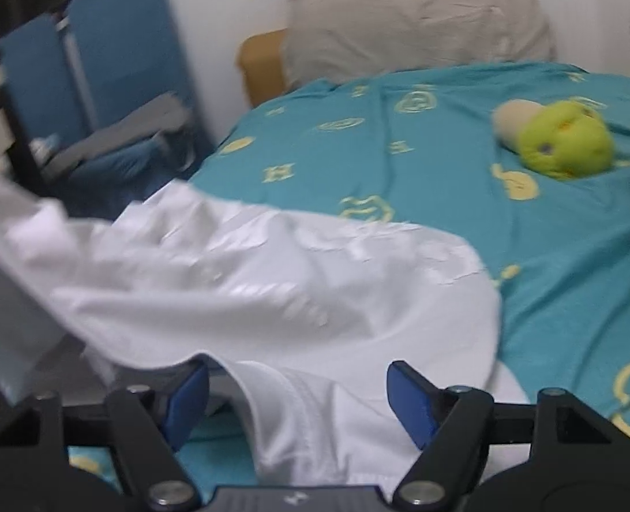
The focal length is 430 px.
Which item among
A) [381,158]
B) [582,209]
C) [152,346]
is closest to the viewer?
[152,346]

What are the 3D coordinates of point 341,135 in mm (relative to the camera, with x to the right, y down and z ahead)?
(45, -202, 702)

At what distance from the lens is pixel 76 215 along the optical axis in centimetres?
101.4

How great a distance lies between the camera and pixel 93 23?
110.9 cm

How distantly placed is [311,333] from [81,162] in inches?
39.09

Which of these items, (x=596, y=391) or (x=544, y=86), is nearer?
(x=596, y=391)

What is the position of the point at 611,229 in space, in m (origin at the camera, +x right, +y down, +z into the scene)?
(0.277, -0.027, 0.332)

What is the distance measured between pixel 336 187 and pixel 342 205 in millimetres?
54

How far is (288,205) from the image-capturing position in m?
0.52

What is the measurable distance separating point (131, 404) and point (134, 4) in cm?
139.4

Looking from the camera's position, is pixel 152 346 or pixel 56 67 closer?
pixel 152 346

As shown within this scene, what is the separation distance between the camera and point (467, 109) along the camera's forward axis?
2.230 feet

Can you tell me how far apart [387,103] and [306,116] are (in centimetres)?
16.6

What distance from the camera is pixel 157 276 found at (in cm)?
20.5

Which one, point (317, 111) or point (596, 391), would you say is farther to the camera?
point (317, 111)

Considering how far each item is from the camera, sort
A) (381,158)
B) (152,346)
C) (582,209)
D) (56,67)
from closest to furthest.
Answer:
(152,346)
(582,209)
(381,158)
(56,67)

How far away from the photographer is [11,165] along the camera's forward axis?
679 mm

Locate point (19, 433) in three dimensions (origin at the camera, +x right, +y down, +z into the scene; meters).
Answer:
(-0.062, 0.037, 0.069)

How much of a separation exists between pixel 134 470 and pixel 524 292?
0.29m

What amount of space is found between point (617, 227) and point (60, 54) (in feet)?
5.20

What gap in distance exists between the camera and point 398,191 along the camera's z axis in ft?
1.60

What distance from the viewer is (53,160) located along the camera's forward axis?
3.356 ft

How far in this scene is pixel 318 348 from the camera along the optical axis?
21.9 centimetres
